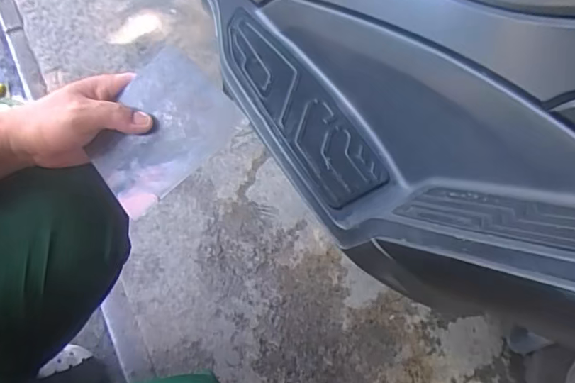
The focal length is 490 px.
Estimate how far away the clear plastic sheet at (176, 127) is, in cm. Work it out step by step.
Endpoints: (103, 179), (214, 80)
True size ≈ 13.6 cm
Size in the image = √((214 − 103)² + (179 − 80)²) = 149 px
Distance = focal length × true size ÷ size in the image = 490 × 13.6 ÷ 149 = 44.7 cm
